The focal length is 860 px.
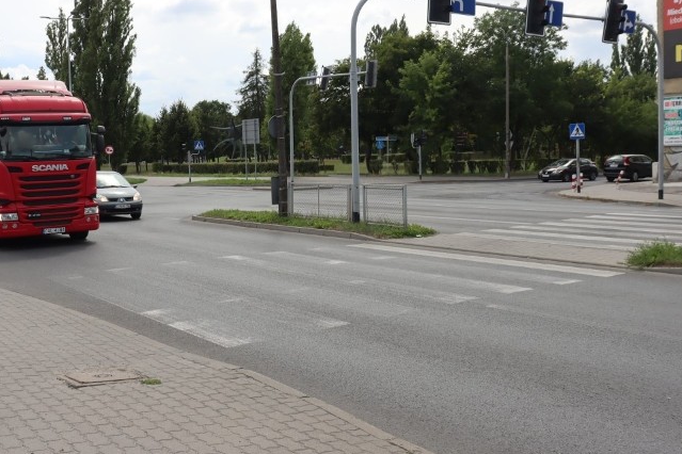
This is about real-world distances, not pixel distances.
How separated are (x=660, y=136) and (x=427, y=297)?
2285 cm

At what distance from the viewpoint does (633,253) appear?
13814 millimetres

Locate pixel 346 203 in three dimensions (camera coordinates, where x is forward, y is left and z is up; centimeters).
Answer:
(2035, -12, 57)

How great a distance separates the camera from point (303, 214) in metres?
22.0

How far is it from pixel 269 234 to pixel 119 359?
12.7 metres

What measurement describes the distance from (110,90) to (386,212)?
138 ft

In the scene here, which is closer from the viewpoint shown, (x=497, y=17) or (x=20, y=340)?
(x=20, y=340)

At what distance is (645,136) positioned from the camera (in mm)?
75534

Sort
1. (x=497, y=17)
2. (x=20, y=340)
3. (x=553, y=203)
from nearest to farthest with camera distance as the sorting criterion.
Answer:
(x=20, y=340)
(x=553, y=203)
(x=497, y=17)

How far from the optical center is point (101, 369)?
6.80 metres

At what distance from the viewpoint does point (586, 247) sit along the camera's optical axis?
15792 mm

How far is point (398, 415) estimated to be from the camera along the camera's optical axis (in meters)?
5.98

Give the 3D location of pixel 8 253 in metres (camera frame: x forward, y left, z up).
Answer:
(16.92, 6.68, -0.53)

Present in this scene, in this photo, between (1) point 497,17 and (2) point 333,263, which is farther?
(1) point 497,17

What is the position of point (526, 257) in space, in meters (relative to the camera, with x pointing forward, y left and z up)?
(14.76, -3.15, -0.51)

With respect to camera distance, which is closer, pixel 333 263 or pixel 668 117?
pixel 333 263

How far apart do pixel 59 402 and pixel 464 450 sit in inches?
107

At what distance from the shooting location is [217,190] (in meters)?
47.3

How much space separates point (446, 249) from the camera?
16252mm

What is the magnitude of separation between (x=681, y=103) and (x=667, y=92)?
921 millimetres

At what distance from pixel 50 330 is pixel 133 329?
93 centimetres

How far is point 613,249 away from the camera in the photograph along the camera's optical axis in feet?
50.7

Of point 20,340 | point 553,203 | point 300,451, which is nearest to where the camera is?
point 300,451
